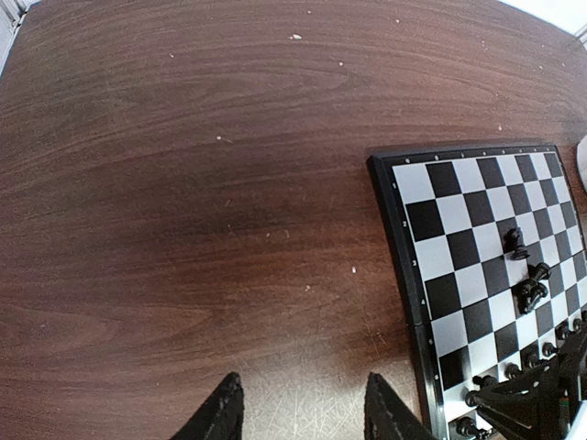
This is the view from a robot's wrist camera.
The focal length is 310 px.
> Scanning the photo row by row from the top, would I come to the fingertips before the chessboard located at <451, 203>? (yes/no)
no
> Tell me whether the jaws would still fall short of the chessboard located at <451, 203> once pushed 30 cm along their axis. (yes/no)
no
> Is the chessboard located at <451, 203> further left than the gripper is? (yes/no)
no
